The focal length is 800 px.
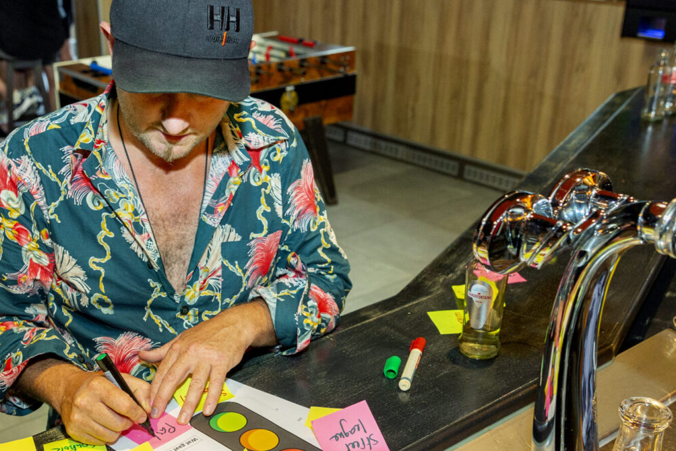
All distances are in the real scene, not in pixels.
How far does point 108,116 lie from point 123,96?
150 millimetres

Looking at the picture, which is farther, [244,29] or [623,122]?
[623,122]

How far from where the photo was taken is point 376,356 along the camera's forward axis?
1.38 m

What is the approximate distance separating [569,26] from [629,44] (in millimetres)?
385

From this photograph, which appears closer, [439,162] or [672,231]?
[672,231]

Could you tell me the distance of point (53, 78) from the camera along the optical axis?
5.97 m

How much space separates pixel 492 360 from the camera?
1.39 metres

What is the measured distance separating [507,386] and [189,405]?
515 millimetres

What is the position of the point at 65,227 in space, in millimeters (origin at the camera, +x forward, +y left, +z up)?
(1438, 507, -2)

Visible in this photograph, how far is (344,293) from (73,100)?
344 cm

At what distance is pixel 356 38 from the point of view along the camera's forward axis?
20.1 feet

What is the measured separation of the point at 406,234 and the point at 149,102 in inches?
137

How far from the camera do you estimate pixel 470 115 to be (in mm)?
5620

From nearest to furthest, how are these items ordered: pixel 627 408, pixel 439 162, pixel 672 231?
pixel 672 231, pixel 627 408, pixel 439 162

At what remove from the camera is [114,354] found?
151 cm

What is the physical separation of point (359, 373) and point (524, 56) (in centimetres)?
427

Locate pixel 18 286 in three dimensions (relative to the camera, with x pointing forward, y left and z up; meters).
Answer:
(1.40, 0.59, -0.11)

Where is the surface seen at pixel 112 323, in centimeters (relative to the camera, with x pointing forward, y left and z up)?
(151, 44, -19)

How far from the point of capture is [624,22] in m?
4.77

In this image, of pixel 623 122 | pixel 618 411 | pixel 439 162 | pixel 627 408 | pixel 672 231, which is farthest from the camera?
pixel 439 162

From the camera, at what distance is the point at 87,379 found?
1.20 m

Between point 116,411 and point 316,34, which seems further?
point 316,34

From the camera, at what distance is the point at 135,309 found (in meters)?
1.52
